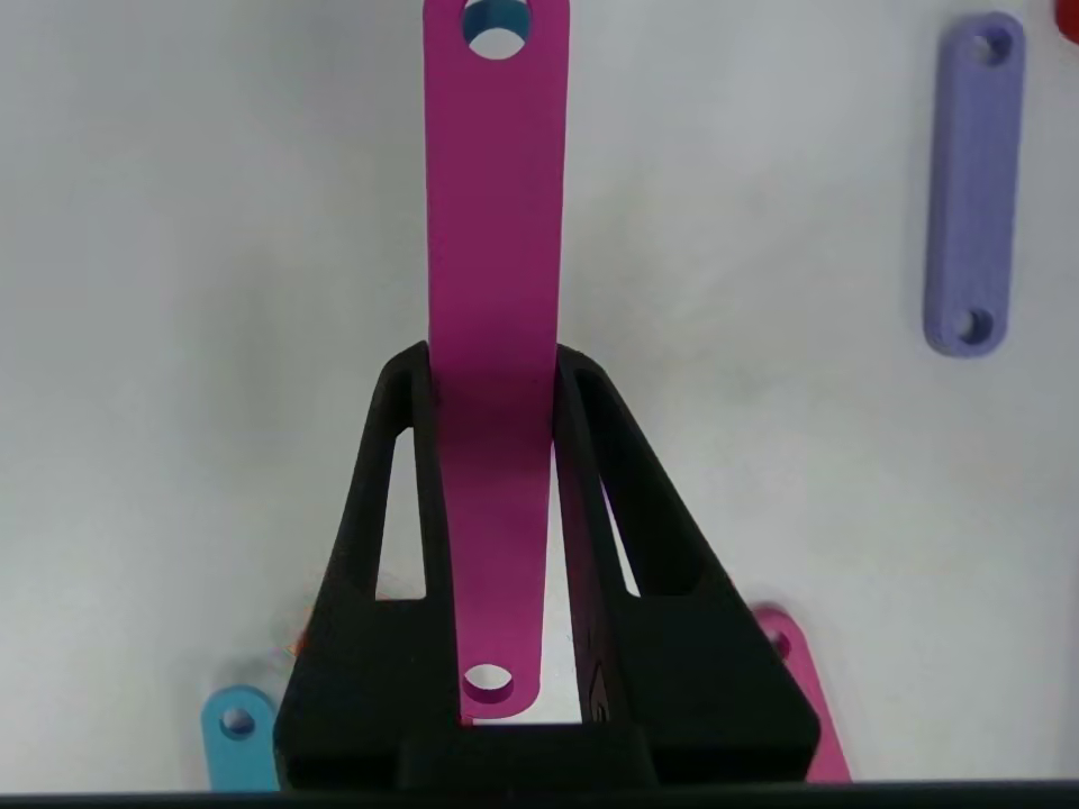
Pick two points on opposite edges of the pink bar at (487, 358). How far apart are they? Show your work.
True span ≈ 2.0 cm
Edges: (431, 358), (554, 358)
Span in the image = 554 - 431 = 123 px
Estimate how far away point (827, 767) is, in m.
0.203
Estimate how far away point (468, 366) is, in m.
0.120
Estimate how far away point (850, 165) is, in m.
0.193
